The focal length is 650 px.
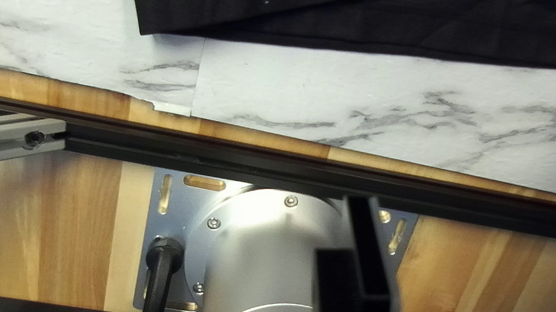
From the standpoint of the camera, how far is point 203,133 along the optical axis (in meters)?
0.428

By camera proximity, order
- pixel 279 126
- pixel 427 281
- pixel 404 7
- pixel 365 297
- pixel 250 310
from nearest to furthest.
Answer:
1. pixel 365 297
2. pixel 250 310
3. pixel 404 7
4. pixel 279 126
5. pixel 427 281

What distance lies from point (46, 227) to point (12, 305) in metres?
0.575

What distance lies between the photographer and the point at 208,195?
17.57 inches

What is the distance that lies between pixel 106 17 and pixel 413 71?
19.0 centimetres

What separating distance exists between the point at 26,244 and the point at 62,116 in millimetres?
110

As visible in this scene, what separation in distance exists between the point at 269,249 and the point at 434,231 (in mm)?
148

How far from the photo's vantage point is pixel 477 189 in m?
0.454

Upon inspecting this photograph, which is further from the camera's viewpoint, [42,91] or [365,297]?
[42,91]

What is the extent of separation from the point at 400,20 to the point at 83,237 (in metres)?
0.260

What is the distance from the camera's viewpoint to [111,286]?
0.479 m

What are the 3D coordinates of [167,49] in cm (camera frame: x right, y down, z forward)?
(-6.6, -6.4, 40.0)

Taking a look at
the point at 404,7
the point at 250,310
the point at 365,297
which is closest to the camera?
the point at 365,297

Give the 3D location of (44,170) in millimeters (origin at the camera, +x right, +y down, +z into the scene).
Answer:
(-156, 10, 437)

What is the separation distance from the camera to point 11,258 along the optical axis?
465 millimetres

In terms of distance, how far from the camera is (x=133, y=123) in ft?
1.389

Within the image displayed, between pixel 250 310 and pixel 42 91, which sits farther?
pixel 42 91

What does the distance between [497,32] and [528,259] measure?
18.7 centimetres

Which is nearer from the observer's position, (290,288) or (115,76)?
(290,288)

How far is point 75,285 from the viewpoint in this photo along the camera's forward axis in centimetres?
47.7

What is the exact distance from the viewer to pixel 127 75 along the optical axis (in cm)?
40.6

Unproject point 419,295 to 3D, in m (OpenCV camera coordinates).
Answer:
(0.110, 0.109, 0.500)

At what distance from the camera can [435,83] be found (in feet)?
1.373
